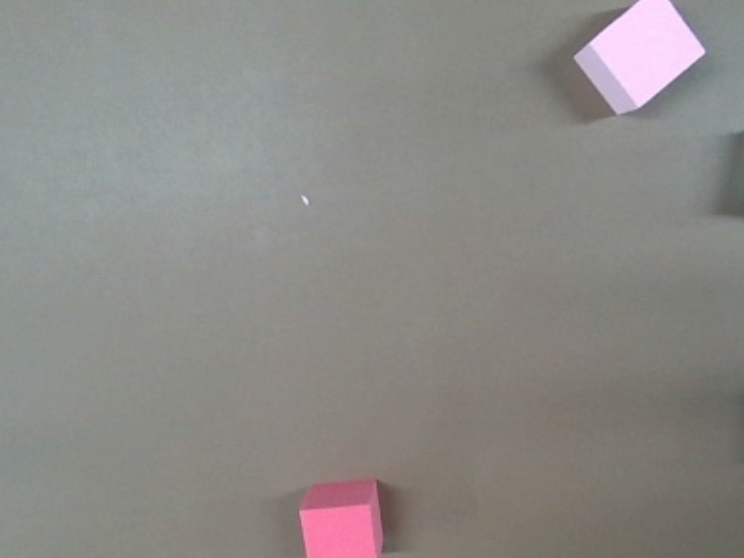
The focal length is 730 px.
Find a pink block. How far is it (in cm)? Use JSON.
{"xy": [648, 46], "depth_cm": 52.4}
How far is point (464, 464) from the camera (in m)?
0.662
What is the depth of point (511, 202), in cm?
61.0
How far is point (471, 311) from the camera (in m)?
0.631
